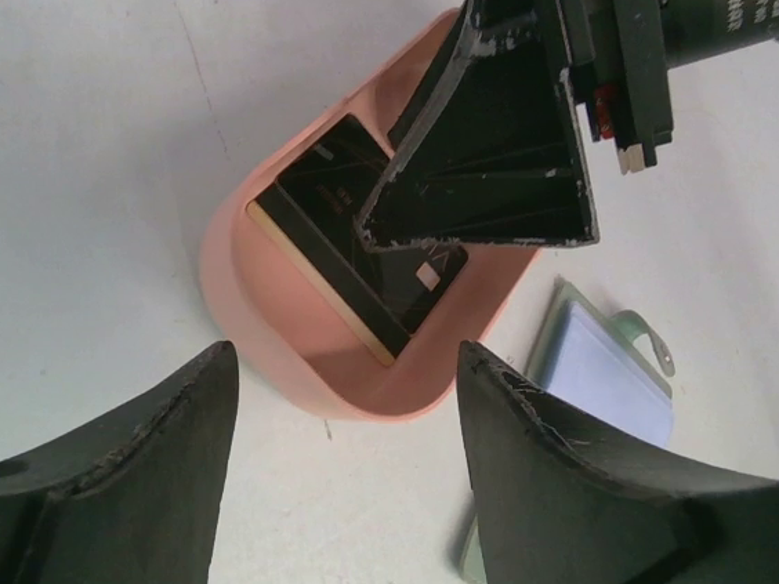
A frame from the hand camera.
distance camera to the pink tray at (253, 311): 17.7 cm
